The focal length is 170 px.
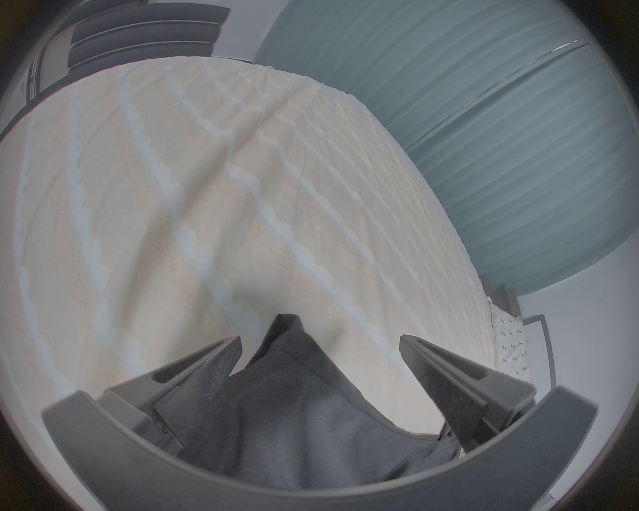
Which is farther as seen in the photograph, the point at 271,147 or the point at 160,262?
the point at 271,147

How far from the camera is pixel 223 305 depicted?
0.351 ft

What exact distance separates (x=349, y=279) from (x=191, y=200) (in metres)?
0.166

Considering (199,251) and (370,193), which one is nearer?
(199,251)

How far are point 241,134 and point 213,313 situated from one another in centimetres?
18.8

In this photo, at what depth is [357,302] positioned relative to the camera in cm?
18.1

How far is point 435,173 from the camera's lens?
990 mm

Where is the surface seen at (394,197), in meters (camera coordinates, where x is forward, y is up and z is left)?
(0.370, 0.135, -0.177)

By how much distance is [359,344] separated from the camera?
0.161 m

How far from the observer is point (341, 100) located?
521mm

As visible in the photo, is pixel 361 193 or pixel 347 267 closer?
pixel 347 267

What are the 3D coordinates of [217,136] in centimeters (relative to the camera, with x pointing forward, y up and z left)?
(15.3, 13.4, 11.3)

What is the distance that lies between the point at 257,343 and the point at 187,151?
7.28 inches

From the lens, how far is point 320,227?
0.190m

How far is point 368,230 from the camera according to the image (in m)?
0.247

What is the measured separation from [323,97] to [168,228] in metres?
0.574

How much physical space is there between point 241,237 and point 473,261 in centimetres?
171.4

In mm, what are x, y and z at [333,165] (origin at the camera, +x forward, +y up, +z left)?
(265, 148, -26)

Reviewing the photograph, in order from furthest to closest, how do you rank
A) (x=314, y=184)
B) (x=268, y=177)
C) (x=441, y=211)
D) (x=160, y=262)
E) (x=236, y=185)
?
1. (x=441, y=211)
2. (x=314, y=184)
3. (x=268, y=177)
4. (x=236, y=185)
5. (x=160, y=262)

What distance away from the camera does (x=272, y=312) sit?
0.413 ft

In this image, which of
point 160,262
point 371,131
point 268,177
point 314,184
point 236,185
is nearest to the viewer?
point 160,262

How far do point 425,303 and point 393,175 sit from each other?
35.2cm

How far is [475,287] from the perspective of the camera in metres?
0.697
